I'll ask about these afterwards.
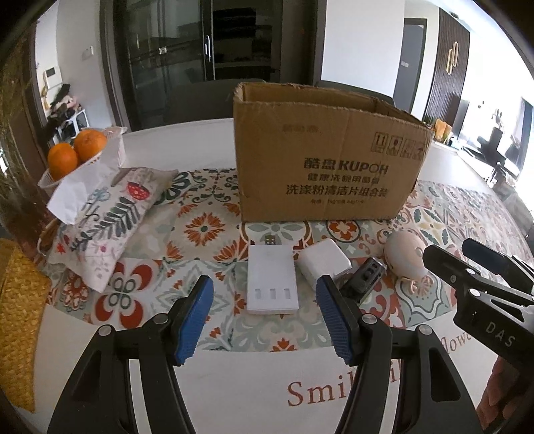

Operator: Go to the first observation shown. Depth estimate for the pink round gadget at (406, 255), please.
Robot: Close to 7.6 inches.
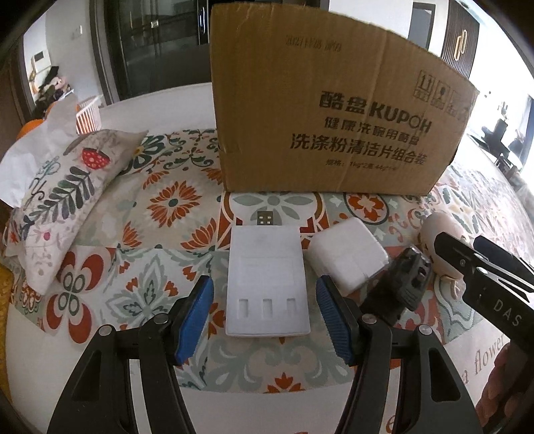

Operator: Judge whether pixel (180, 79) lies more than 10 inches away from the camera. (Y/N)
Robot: Y
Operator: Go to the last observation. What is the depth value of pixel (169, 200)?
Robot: Looks like 6.9 inches.
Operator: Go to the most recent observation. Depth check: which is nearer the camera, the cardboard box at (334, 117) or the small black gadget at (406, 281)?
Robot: The small black gadget is nearer the lens.
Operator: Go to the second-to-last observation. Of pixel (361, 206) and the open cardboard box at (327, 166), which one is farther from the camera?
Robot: That's pixel (361, 206).
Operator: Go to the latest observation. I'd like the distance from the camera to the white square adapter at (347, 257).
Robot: The camera is 4.6 inches from the white square adapter at (347, 257).
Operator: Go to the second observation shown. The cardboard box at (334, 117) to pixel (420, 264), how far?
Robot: approx 4.3 inches
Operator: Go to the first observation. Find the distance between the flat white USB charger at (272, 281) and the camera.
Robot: The depth is 7.6 inches.
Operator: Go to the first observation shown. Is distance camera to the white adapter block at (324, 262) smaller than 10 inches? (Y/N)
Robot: Y
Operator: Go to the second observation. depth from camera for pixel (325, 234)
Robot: Depth: 5.0 inches.
